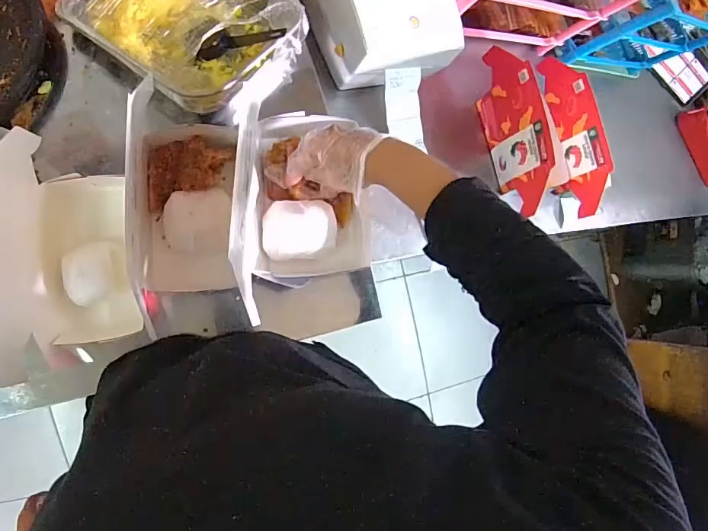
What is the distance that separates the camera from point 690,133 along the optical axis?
102.2 cm

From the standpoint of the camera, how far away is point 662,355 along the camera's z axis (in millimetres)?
1332

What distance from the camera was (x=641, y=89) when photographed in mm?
974

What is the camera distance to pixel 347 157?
0.465 meters

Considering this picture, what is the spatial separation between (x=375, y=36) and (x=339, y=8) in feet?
0.236

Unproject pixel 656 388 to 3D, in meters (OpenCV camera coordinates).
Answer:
(1.048, 0.354, 1.317)

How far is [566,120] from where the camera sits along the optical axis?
0.738 meters

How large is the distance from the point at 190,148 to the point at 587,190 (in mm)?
613

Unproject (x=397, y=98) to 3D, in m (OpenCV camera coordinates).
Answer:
(0.072, -0.258, 0.692)

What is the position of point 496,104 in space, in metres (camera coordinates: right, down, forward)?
(0.245, -0.277, 0.740)

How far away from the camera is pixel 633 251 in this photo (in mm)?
1569

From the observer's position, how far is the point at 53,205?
0.465m

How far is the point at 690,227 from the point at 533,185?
1197 millimetres

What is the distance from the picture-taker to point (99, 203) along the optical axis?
0.489 m

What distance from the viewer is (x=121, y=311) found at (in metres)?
0.513

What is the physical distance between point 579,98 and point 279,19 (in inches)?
19.51
